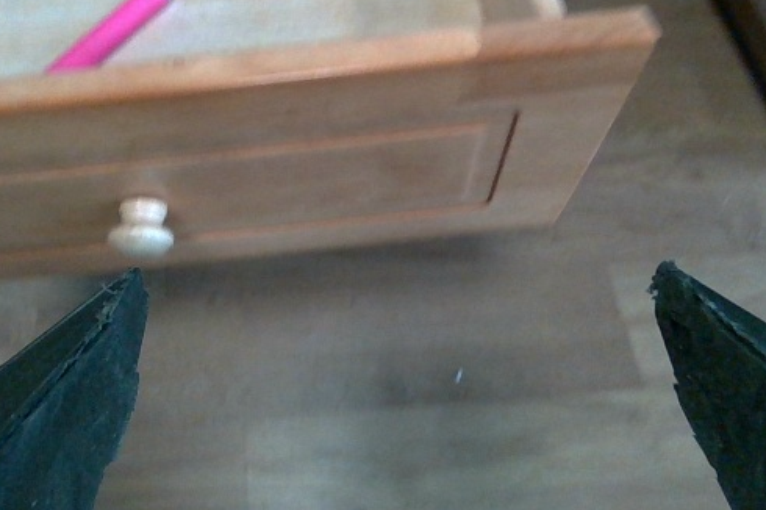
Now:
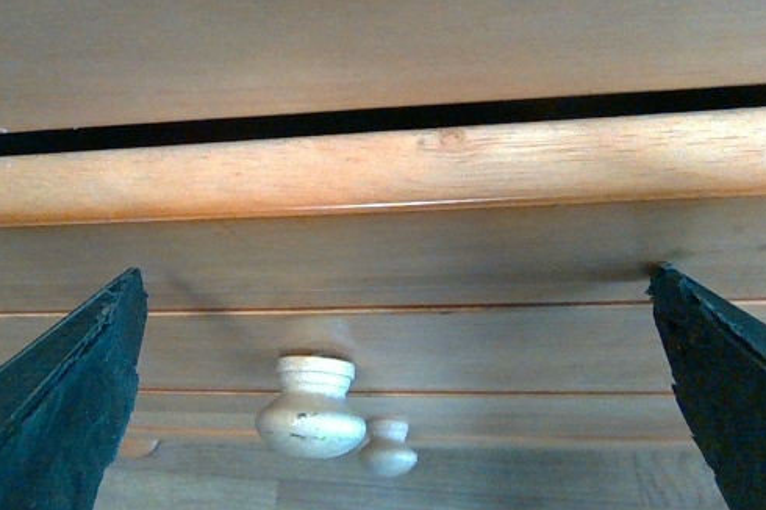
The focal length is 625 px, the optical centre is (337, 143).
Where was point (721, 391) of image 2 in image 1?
on the gripper
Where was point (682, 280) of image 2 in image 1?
on the gripper
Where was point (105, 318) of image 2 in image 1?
on the gripper
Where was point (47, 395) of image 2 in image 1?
on the gripper
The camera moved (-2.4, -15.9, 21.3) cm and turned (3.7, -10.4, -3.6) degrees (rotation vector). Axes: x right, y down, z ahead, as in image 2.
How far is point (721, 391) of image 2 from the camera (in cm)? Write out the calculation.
Match in image 1: it moves with the camera, so can't triangulate
Depth ≈ 8.3 cm
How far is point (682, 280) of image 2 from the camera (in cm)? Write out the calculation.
Match in image 1: it moves with the camera, so can't triangulate
Depth ≈ 8.9 cm
